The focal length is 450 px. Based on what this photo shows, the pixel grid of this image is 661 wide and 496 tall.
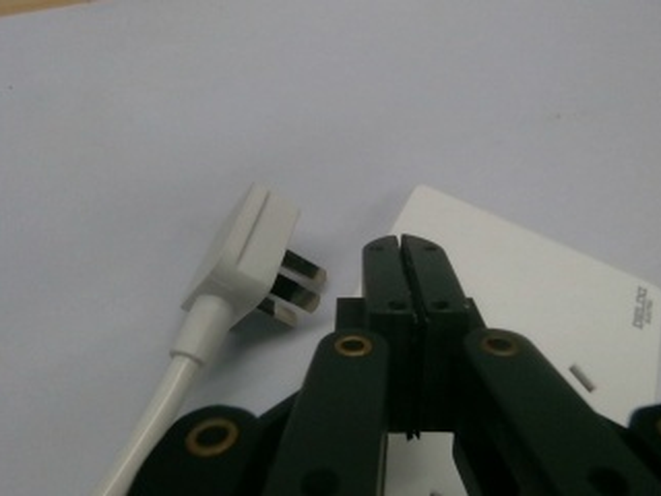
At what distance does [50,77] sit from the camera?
204mm

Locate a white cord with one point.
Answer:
(170, 399)

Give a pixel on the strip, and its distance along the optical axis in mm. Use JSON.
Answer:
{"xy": [544, 300], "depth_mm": 128}

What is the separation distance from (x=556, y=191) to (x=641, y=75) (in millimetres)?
113

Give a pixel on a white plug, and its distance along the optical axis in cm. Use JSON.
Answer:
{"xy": [248, 257], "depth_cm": 11.9}

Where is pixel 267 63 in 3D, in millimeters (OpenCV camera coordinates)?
(-30, -90, 219)

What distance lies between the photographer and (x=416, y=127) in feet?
0.66

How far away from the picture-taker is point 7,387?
132 millimetres

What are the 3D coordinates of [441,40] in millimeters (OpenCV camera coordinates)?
(60, -112, 238)

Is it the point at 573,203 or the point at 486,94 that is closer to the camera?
the point at 573,203

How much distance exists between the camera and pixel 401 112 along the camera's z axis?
0.673ft

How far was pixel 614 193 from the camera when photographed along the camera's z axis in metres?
0.18

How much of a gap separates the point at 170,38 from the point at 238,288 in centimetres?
16.6

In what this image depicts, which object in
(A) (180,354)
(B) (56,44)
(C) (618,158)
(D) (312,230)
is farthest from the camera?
(B) (56,44)

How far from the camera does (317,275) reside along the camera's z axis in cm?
14.6

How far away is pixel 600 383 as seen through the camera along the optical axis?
0.12 metres

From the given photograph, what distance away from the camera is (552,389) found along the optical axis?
60 millimetres

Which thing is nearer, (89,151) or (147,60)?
(89,151)

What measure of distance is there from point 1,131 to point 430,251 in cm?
18.3
